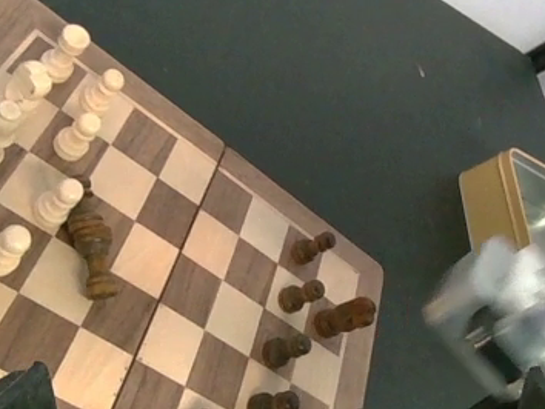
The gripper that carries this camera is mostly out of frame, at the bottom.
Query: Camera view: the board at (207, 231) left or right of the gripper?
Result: left
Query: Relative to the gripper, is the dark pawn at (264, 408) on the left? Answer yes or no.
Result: yes
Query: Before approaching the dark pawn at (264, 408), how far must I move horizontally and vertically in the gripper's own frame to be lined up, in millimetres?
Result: left by 13 mm, down by 150 mm
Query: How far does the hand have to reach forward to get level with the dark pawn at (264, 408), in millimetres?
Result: 150 mm
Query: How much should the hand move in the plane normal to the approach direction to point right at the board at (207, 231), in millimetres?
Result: left by 46 mm, down by 87 mm
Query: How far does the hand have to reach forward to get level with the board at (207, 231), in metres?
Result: 0.216 m
